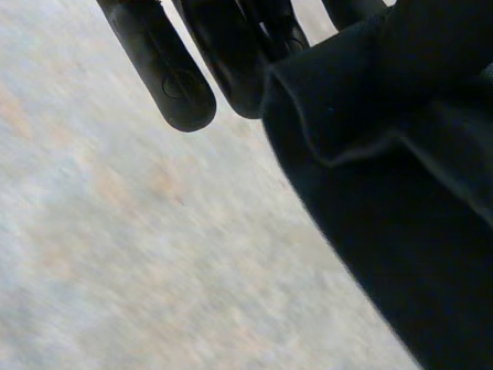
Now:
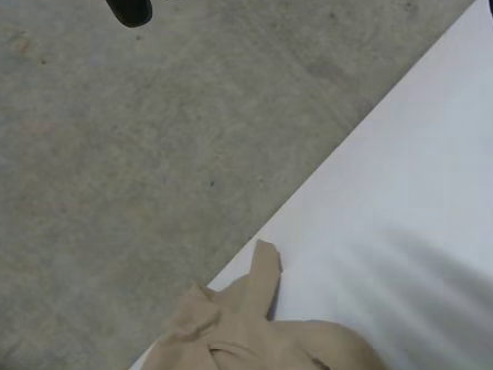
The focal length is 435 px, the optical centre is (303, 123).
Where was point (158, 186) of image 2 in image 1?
[279, 367]
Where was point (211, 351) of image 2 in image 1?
out of view
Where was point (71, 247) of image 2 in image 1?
out of view
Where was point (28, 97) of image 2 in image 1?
[156, 239]
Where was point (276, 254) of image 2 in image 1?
out of view
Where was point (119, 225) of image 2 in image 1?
out of view
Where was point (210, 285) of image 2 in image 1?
out of view
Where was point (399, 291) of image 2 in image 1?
out of view
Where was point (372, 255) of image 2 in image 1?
out of view
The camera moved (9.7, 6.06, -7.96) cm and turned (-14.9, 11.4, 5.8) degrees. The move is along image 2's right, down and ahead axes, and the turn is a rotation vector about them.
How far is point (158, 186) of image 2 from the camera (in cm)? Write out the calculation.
Match in image 1: (279, 367)
Lens distortion: small
Without the rotation = (279, 367) rotated by (14.9, -11.4, -5.8) degrees = (215, 244)
Disparity in y = 244 − 186 = 58 px
Pixels from centre = 244 − 123 = 121 px
Depth = (focal length × move down − pixels from centre × move ahead) / disparity = (435 × 6.06 − 121 × (-7.96)) / 58 = (2636.1 − (-963.16)) / 58 = 3599.26 / 58 = 62.1 cm
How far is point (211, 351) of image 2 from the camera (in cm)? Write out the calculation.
Match in image 1: out of view, so can't triangulate
Depth by eye ≈ 35.3 cm
